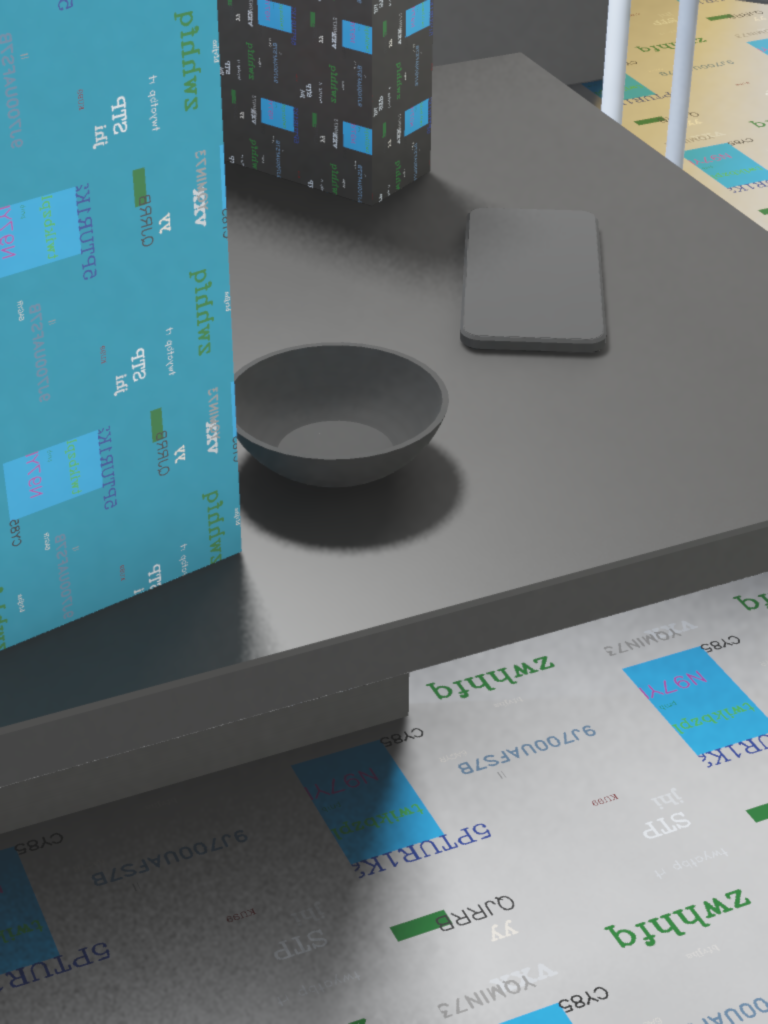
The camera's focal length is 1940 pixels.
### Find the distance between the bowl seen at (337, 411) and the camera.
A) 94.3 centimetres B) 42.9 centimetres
A

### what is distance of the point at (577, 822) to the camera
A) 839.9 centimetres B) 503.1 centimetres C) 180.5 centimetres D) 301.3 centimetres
C

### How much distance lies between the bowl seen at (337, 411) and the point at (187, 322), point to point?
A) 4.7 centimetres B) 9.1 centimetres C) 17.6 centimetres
C

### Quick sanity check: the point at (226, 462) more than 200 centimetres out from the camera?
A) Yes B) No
B

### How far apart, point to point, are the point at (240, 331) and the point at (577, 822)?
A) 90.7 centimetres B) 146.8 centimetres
A

